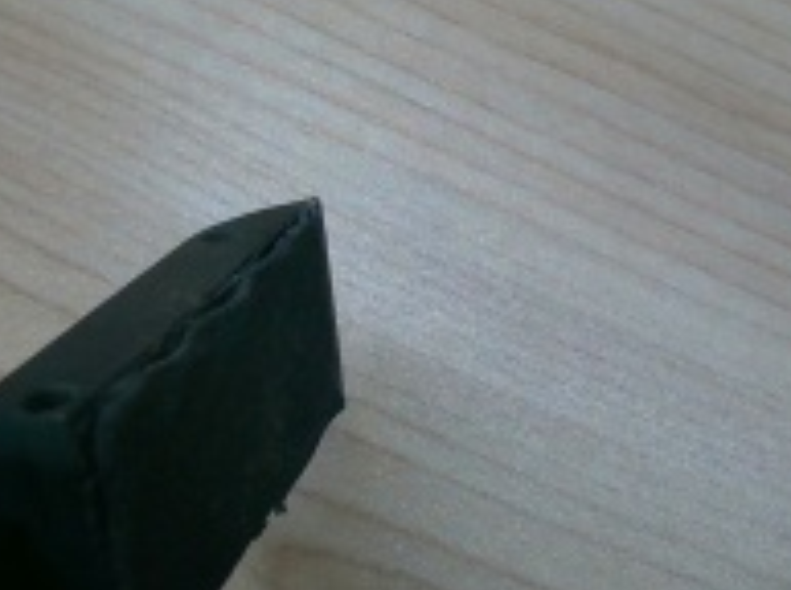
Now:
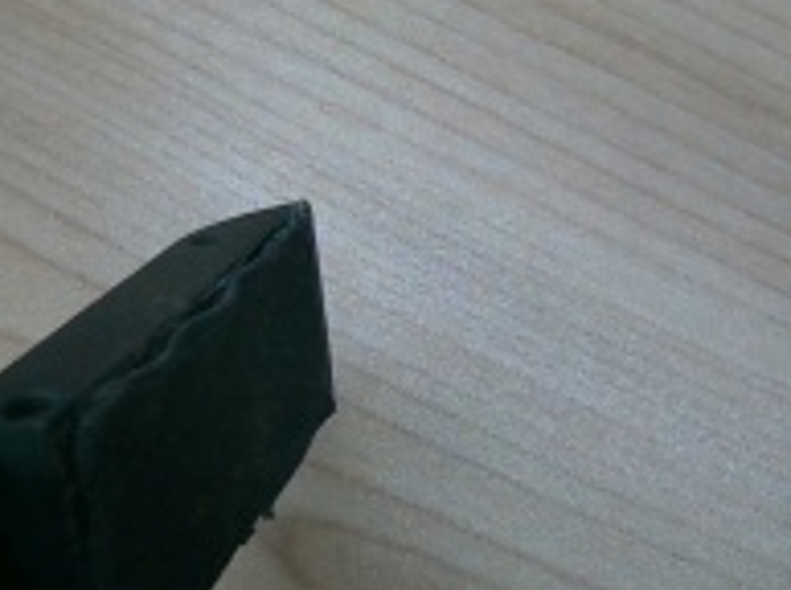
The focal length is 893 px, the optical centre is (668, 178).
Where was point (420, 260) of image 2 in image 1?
[405, 280]
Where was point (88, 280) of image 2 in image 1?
[70, 312]
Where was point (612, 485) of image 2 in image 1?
[605, 503]
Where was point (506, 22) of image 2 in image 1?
[486, 37]
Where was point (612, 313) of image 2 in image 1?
[601, 328]
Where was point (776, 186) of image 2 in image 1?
[764, 194]
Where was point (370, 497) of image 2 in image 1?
[360, 523]
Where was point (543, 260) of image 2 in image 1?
[529, 276]
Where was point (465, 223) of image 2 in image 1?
[450, 242]
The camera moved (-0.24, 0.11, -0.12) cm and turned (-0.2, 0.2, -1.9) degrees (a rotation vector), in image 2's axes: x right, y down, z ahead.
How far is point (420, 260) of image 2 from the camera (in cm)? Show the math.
Match in image 1: (405, 280)
Lens distortion: small
Without the rotation = (405, 280) rotated by (0.2, -0.2, 1.9) degrees = (399, 268)
Parallax in x = 399 − 420 = -21 px
Pixels from centre = 399 − 668 = -269 px
Depth = (focal length × move right − pixels from centre × move ahead) ÷ parallax = (893 × (-0.24) − (-269) × (-0.12)) ÷ (-21) = (-214.32 − 32.28) ÷ (-21) = -246.6 ÷ (-21) = 11.7 cm
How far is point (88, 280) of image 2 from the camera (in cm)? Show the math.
Match in image 1: (70, 312)
Lens distortion: small
Without the rotation = (70, 312) rotated by (0.2, -0.2, 1.9) degrees = (62, 289)
Parallax in x = 62 − 88 = -26 px
Pixels from centre = 62 − 668 = -606 px
Depth = (focal length × move right − pixels from centre × move ahead) ÷ parallax = (893 × (-0.24) − (-606) × (-0.12)) ÷ (-26) = (-214.32 − 72.72) ÷ (-26) = -287.04 ÷ (-26) = 11.0 cm
